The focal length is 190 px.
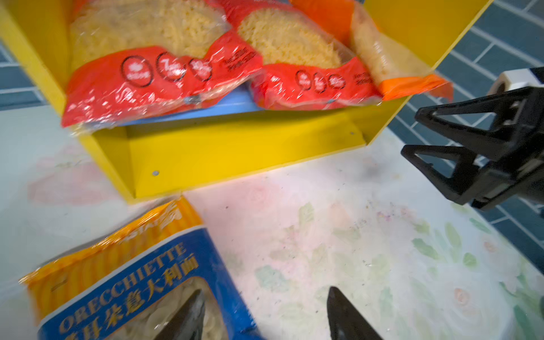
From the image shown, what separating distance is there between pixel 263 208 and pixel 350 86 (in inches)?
8.05

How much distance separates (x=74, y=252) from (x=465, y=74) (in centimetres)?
76.2

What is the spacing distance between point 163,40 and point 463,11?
0.409m

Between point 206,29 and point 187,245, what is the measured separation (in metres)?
0.219

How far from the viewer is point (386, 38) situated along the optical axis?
27.1cm

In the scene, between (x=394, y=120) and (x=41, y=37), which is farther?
(x=394, y=120)

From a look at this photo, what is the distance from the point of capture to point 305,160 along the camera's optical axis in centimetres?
39.3

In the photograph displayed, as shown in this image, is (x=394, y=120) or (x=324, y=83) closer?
(x=324, y=83)

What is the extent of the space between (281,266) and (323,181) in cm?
17.7

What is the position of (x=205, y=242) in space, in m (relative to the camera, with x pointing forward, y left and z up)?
(0.232, 0.072, -0.064)

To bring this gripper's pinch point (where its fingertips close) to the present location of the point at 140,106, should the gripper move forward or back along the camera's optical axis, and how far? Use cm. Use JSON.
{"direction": "forward", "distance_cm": 6.3}

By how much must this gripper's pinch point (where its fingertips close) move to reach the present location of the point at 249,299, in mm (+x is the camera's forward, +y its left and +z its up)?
(154, 19, -87)

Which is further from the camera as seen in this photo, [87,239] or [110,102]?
[87,239]

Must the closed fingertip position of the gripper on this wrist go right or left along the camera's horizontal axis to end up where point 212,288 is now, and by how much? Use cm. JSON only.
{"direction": "left", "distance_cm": 5.6}

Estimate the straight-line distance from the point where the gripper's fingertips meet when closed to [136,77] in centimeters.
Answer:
17.7

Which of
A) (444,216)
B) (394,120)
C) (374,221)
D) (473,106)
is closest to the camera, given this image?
(473,106)

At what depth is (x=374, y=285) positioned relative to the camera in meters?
0.291

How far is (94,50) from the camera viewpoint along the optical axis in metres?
0.161

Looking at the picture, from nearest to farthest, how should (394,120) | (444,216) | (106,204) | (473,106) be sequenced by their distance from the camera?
(473,106), (106,204), (444,216), (394,120)

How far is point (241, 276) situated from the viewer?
0.853 ft

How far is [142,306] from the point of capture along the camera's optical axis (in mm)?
186

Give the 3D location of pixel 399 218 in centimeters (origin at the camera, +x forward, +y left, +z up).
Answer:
(36.7, -26.0, -5.8)

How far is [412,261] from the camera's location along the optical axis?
0.324m

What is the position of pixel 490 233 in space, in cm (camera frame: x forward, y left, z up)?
(39.7, -47.2, -9.0)

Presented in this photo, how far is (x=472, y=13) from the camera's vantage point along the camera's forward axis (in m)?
0.271

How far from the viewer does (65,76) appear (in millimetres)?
156

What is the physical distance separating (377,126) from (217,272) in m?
0.431
